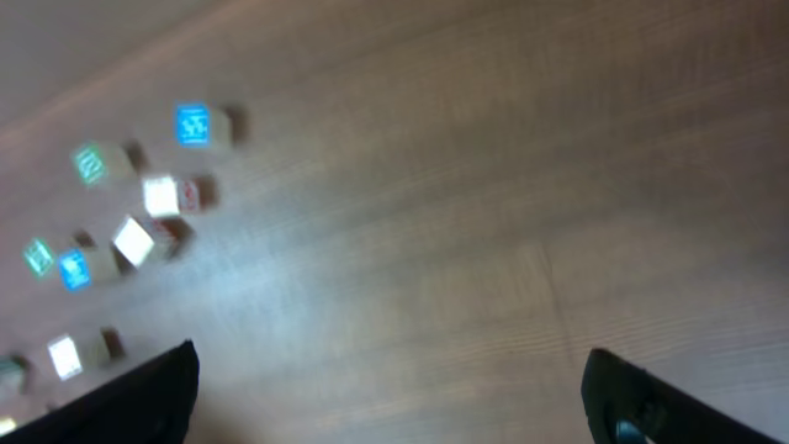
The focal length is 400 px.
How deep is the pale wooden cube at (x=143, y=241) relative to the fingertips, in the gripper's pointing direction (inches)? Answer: Looks like 9.0 inches.
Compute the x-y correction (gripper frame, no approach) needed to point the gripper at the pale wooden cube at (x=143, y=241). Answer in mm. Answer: Shift 214 millimetres left and 86 millimetres down.
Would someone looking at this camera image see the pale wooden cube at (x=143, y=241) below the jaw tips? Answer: No.
